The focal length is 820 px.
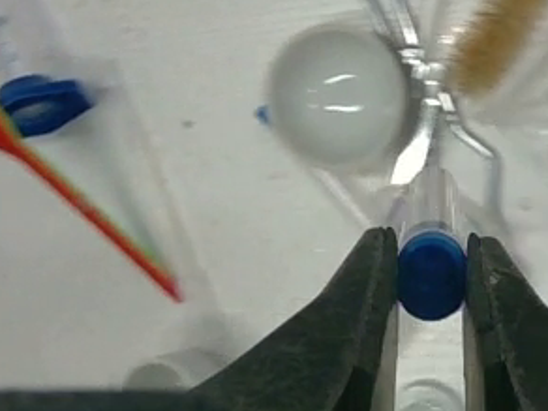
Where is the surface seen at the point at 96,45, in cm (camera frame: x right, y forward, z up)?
(-8.8, 43.9, 8.2)

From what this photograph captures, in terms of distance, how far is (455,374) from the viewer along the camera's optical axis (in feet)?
1.23

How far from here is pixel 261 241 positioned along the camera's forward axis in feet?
1.35

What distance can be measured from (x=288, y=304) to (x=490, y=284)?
303 millimetres

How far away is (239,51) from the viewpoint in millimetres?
405

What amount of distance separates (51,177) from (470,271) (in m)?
0.33

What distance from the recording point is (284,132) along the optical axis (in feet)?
1.24

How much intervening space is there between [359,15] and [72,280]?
8.18 inches

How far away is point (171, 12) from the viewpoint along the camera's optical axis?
0.42 meters

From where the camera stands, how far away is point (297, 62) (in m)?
0.37

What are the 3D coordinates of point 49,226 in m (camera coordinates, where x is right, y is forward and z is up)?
(-0.114, 0.463, -0.010)

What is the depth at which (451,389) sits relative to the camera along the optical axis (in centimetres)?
37.6

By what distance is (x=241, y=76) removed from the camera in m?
0.41

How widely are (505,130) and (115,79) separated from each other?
202 mm

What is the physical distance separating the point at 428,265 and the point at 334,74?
236 mm

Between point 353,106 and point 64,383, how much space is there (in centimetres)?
22.5

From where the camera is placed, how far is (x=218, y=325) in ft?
1.40

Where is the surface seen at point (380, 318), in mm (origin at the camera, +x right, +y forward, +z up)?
(13, 102, -14)
